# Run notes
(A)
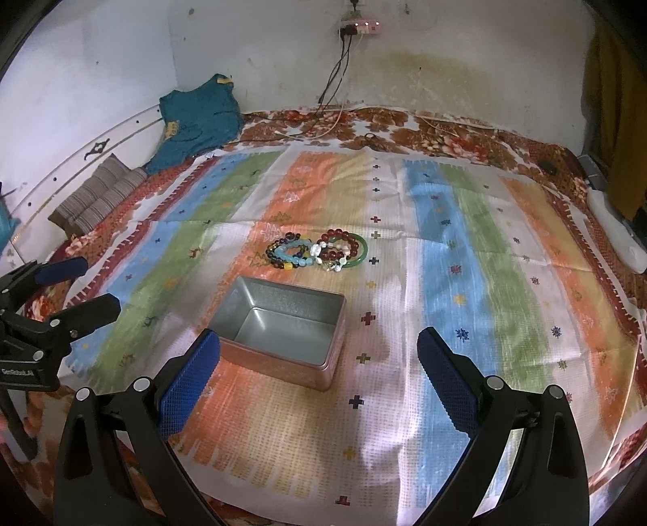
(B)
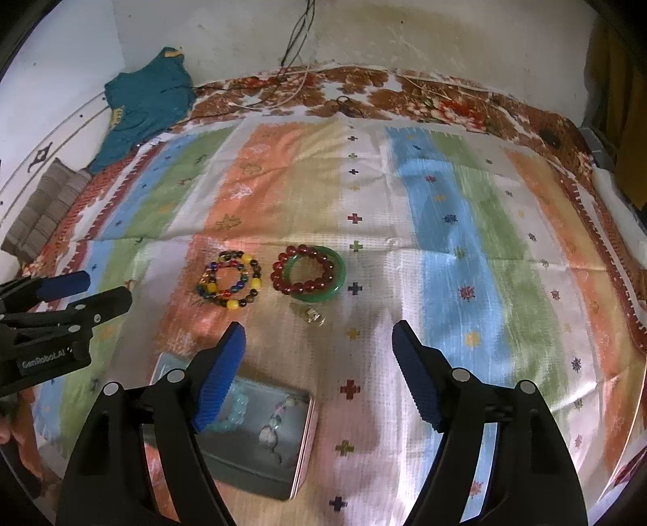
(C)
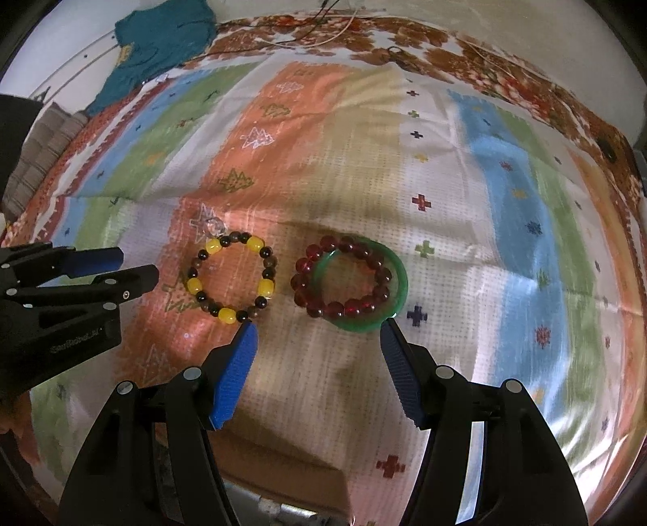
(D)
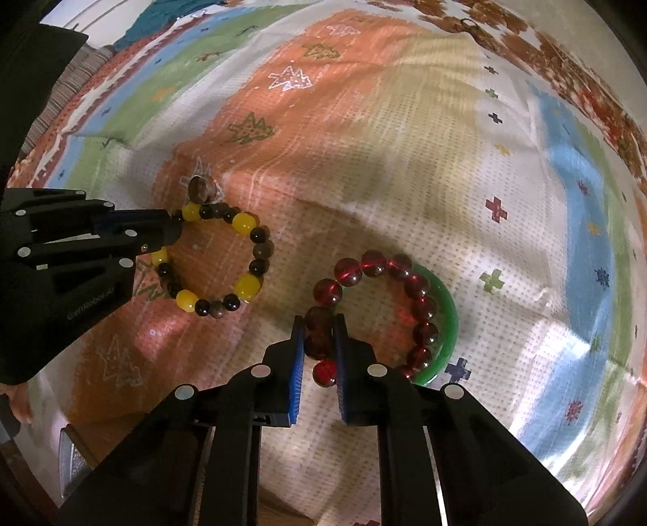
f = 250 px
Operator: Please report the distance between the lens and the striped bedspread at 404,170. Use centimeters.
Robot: roughly 14.1 centimetres
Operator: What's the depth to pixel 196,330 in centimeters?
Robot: roughly 12.6 centimetres
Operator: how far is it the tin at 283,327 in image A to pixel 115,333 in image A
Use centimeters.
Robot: roughly 29.5 centimetres
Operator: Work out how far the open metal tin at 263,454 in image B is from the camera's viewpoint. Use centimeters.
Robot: roughly 17.8 centimetres
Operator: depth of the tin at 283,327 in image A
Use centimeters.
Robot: roughly 31.6 centimetres
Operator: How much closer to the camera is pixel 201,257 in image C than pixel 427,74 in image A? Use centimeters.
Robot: 52.0 centimetres
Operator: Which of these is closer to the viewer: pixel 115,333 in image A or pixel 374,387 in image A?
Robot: pixel 374,387 in image A
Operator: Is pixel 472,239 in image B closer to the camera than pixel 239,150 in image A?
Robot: yes
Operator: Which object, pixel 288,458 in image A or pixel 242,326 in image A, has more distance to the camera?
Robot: pixel 242,326 in image A
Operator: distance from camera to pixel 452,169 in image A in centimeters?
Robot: roughly 63.1 centimetres
